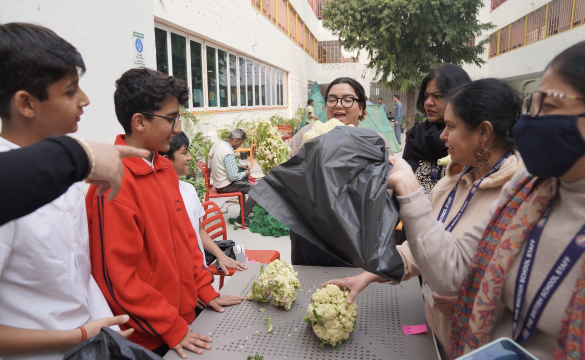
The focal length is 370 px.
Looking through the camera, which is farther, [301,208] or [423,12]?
[423,12]

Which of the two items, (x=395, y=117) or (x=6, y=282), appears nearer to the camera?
(x=6, y=282)

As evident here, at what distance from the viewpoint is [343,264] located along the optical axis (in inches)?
94.1

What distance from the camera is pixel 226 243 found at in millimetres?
3049

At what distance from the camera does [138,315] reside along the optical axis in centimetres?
153

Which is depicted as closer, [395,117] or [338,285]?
[338,285]

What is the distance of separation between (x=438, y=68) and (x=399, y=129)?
14309 millimetres

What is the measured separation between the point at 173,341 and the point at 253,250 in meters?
1.80

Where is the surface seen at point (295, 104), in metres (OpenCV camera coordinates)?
(0.17, -3.95, 19.62)

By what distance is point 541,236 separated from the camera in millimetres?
1066

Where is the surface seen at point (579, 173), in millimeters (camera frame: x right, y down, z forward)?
(759, -19, 991)

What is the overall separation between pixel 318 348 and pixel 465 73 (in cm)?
215

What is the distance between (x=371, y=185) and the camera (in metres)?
1.21

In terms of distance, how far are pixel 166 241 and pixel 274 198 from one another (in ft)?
2.18

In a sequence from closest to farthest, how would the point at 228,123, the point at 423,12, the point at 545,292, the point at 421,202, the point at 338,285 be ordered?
the point at 545,292
the point at 421,202
the point at 338,285
the point at 228,123
the point at 423,12

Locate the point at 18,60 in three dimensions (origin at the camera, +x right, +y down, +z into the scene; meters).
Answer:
(-0.85, -0.37, 1.16)

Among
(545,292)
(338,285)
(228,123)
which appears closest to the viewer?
(545,292)

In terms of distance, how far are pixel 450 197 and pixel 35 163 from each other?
5.27ft

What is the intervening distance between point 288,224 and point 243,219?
4543 millimetres

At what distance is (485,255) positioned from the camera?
1217 millimetres

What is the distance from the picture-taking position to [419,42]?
51.9 feet

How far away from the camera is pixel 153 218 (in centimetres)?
170

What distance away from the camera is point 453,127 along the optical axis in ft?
5.38
